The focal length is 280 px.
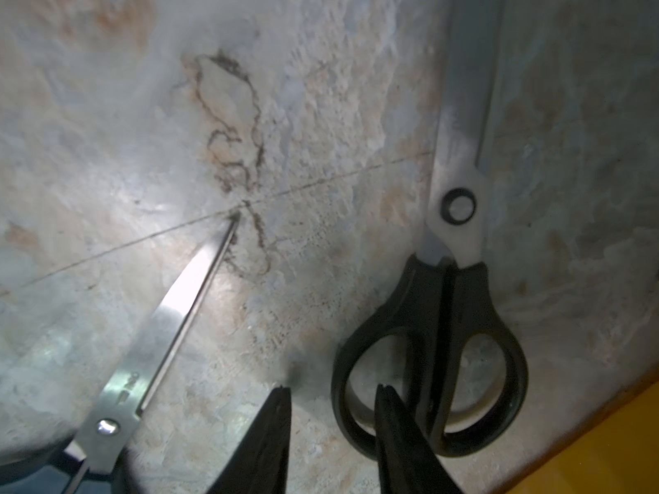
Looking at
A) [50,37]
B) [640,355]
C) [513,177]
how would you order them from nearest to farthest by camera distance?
[50,37], [513,177], [640,355]

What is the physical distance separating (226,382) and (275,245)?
0.053 metres

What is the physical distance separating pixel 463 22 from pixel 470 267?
6.3 centimetres

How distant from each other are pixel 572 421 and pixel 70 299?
19.6 cm

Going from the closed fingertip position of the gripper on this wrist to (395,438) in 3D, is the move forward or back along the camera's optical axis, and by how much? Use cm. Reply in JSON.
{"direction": "back", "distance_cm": 2.5}

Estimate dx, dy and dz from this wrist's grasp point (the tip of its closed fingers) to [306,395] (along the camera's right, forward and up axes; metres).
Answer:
(-0.009, 0.011, -0.004)

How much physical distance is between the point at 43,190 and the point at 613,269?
183 mm

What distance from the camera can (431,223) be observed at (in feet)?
0.287

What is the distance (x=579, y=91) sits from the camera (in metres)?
0.079

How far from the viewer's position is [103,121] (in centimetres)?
6.8

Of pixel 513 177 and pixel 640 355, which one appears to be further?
pixel 640 355

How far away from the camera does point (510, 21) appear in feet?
0.232

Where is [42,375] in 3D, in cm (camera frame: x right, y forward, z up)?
(-9.4, 9.1, -3.9)

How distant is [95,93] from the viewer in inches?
2.58

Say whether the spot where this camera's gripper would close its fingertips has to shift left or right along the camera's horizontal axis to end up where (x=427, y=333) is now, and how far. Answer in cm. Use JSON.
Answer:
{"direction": "right", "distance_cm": 3.2}

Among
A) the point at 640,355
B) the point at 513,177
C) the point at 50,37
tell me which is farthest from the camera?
the point at 640,355

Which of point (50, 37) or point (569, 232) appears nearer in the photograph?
point (50, 37)

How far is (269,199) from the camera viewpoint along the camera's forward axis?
0.079 meters

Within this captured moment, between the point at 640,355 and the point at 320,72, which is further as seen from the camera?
the point at 640,355

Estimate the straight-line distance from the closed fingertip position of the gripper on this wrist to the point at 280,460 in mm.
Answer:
21

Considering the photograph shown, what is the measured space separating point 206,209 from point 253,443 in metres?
0.059

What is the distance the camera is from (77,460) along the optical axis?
0.099 meters

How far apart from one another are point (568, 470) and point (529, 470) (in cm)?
1.7

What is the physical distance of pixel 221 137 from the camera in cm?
7.2

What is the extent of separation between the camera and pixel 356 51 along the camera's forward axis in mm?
69

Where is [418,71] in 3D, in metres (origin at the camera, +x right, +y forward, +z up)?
(0.023, 0.072, 0.043)

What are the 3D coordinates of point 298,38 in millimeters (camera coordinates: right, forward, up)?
(-8, 67, 47)
